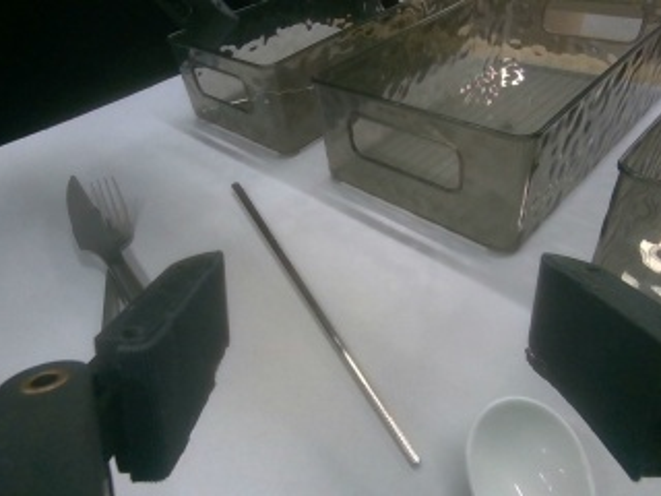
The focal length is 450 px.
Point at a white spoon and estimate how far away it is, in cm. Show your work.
Pixel: (521, 451)
Edge pixels: (465, 446), (583, 446)
Size in pixels = 583 - 465 = 118 px
True size ≈ 4.2 cm
Depth = focal length · true size / size in pixels = 450 · 4.2 / 118 = 16.0 cm
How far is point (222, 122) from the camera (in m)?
0.413
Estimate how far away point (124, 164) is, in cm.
39.8
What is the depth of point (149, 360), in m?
0.064
